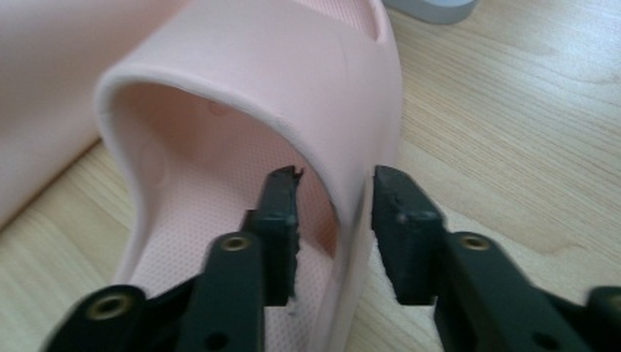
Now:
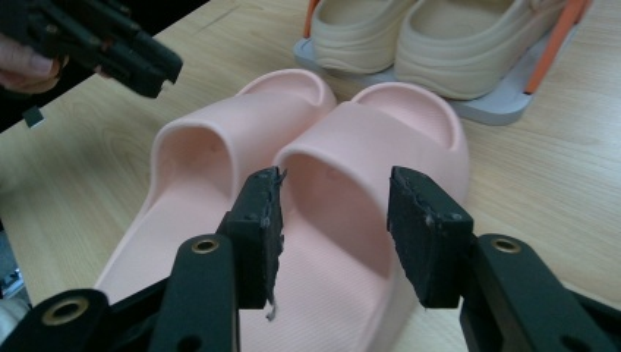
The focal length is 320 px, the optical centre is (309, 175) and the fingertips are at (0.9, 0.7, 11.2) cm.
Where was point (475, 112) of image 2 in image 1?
[413, 3]
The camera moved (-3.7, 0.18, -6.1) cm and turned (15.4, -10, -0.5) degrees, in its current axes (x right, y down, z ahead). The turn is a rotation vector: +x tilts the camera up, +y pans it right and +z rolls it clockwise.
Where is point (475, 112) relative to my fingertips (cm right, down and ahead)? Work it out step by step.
In image 1: (413, 3)
Lens distortion: small
Without the rotation = (413, 3) rotated by (-15.4, 10, 0.5) degrees = (466, 95)
Disparity in y = 95 − 112 = -17 px
Pixels from centre = 95 − 175 = -80 px
Depth = (focal length × move down − pixels from centre × move ahead) / disparity = (320 × 0.18 − (-80) × (-6.1)) / (-17) = (57.6 − 488) / (-17) = -430.4 / (-17) = 25.3 cm
Right of the camera = (x − centre x) × depth / focal length = (475 − 309) × 25.3 / 320 = 13.1 cm
Down from the camera = (y − centre y) × depth / focal length = (112 − 175) × 25.3 / 320 = -5.0 cm
From the fingertips = (right, down, depth) − fingertips = (13.1, -5.0, 25.3) − (0.9, 0.7, 11.2) = (12.2, -5.7, 14.1) cm
Between the fingers? no
